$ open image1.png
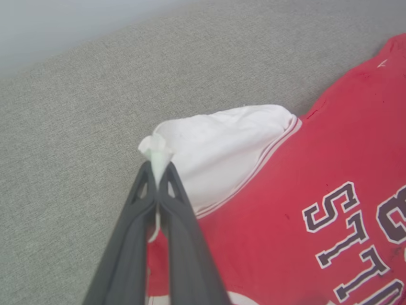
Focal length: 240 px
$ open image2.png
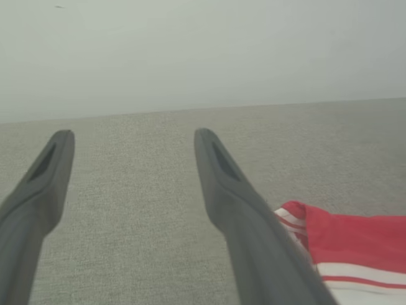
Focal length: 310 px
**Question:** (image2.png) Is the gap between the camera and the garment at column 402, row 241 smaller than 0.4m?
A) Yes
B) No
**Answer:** A

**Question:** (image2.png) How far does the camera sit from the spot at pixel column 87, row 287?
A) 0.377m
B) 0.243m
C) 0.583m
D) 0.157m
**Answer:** B

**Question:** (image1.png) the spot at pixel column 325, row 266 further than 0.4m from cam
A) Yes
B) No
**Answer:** B

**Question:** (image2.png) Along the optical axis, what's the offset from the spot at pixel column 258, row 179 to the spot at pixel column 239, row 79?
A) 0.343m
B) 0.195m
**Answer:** A

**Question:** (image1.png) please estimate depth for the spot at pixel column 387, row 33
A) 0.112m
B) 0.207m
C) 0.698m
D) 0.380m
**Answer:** D

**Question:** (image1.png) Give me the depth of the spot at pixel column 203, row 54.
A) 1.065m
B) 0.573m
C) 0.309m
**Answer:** C

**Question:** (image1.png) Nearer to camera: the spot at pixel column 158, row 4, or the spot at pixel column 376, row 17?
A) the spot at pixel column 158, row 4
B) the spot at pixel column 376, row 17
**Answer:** B

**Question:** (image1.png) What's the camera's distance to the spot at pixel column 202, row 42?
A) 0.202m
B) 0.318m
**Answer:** B

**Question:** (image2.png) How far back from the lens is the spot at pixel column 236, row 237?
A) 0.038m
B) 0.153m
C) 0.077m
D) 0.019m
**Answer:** C

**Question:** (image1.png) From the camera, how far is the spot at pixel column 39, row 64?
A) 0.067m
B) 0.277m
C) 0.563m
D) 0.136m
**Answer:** B

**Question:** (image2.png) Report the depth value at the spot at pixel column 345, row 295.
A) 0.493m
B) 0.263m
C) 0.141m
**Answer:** B

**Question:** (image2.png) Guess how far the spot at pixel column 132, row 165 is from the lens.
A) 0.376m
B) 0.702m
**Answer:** A

